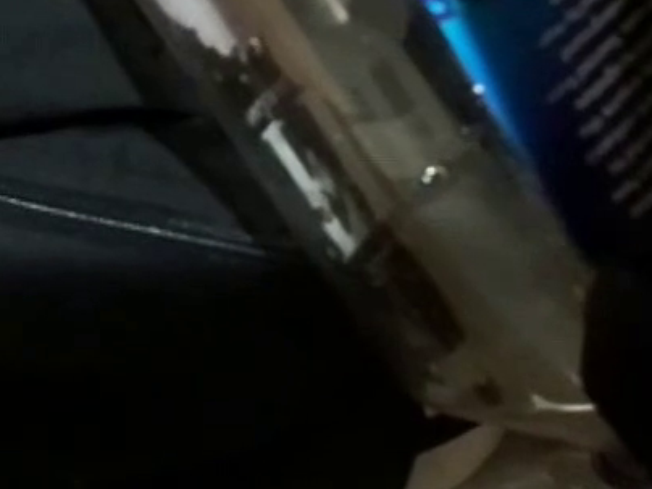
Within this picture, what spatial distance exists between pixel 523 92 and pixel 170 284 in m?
0.090

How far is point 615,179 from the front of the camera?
0.168 metres

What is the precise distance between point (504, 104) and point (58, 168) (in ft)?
0.337

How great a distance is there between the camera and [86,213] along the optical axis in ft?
0.761

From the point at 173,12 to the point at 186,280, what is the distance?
6.8cm

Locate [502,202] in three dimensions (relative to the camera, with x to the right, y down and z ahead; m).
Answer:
(0.023, -0.006, 0.170)

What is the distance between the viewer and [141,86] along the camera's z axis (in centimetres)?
21.0

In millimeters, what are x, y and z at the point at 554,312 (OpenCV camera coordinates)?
(31, 9, 179)

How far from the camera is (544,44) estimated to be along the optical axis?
162 millimetres

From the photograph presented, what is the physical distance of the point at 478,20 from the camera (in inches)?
6.21

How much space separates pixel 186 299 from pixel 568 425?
0.239 ft

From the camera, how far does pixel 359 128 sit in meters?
0.173

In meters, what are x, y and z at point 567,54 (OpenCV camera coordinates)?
(0.030, -0.025, 0.164)

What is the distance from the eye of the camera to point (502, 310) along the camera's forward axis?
7.18 inches

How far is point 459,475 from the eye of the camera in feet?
0.859

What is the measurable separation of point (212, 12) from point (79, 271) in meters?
0.078

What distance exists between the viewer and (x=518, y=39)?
0.160 metres

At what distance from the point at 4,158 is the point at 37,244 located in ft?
0.062
